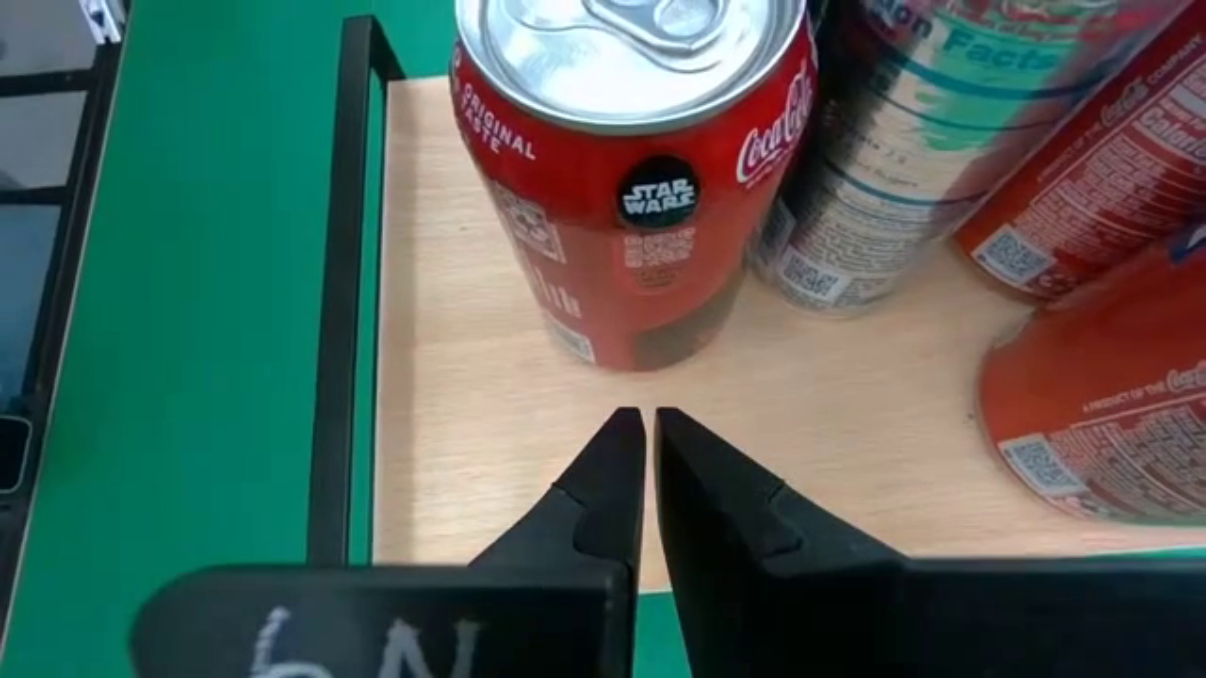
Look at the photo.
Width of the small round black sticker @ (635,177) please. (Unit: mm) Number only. 13
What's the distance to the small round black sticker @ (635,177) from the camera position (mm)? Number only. 94
